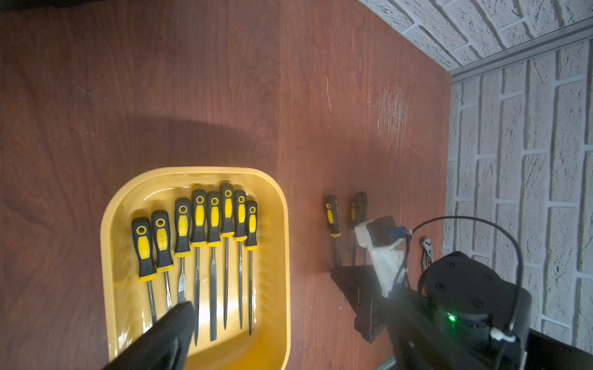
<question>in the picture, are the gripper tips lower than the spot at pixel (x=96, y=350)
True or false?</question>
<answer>False.</answer>
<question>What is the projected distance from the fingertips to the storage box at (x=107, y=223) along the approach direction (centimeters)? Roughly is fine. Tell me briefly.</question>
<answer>Roughly 7 centimeters.</answer>
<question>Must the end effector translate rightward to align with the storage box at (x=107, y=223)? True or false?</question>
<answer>False.</answer>
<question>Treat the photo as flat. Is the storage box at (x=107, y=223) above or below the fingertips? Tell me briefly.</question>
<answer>In the photo, the storage box at (x=107, y=223) is above the fingertips.</answer>
